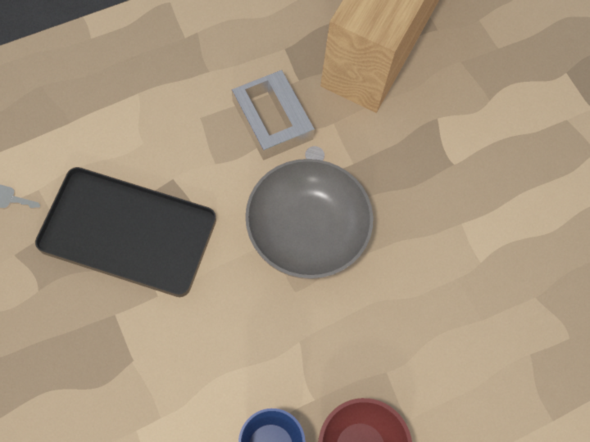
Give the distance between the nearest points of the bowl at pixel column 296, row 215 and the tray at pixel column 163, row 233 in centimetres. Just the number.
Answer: 3.5
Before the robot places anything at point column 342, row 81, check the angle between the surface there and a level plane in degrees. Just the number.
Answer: 90
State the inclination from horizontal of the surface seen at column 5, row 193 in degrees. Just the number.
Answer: 0
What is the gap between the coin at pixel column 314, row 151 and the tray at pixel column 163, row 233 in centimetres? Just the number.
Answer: 11.0
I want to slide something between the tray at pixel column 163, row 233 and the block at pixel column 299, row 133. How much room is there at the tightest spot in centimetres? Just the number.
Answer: 7.6
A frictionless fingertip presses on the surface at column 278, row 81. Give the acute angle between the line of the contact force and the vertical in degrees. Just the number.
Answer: 0
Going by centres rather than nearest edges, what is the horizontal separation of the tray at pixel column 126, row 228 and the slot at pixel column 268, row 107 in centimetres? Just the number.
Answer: 18.6
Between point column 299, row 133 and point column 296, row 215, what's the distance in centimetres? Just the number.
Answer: 8.3
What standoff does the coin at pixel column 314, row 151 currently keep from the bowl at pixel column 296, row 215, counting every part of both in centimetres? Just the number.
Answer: 2.3
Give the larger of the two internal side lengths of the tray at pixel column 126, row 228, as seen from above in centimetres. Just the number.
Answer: 15.1
